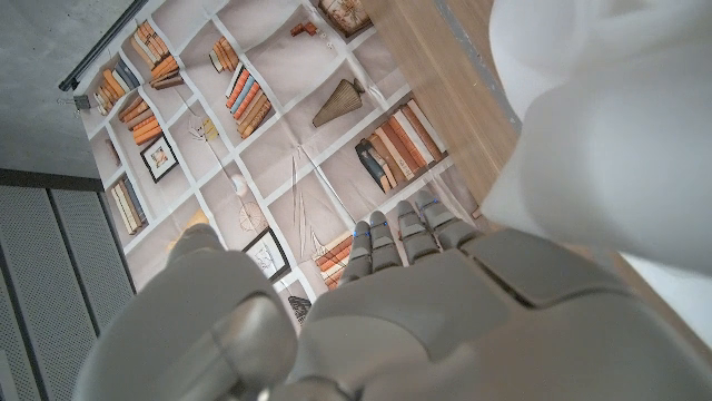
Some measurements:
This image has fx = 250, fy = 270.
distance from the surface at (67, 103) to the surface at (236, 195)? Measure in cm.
Around 95.4 centimetres
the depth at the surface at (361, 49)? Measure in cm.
Around 55.1 centimetres
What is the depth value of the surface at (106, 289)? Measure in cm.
Around 107.7 centimetres
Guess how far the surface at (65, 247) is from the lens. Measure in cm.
Around 104.8 centimetres
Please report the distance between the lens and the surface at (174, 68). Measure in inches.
Around 26.8 inches
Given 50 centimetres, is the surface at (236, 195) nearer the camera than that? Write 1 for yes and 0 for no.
0
